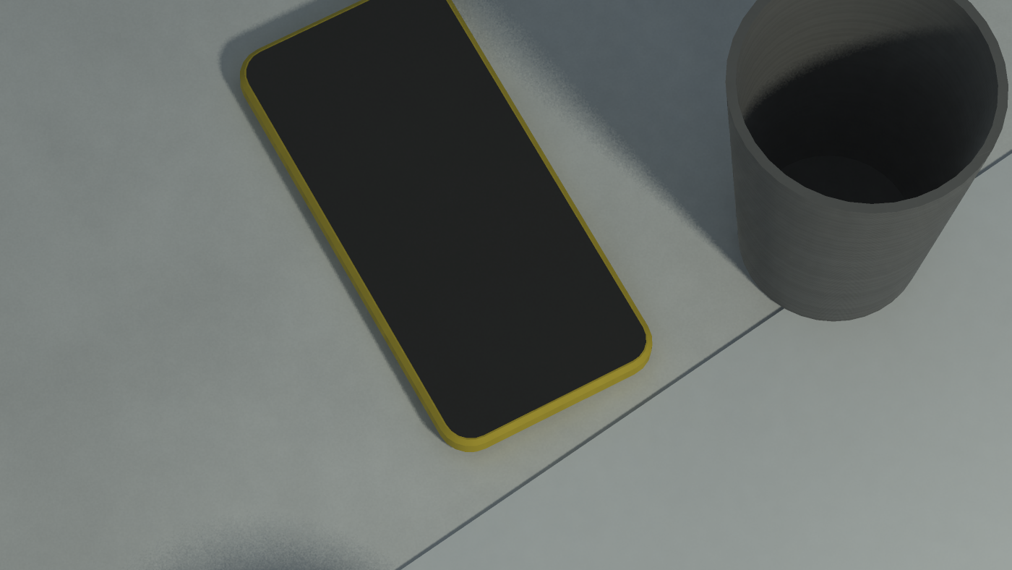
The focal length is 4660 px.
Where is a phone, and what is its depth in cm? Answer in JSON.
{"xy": [446, 217], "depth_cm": 144.2}
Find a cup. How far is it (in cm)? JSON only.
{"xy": [855, 140], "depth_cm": 144.9}
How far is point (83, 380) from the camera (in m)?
1.43
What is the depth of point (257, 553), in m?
1.41
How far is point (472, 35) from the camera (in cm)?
146.9
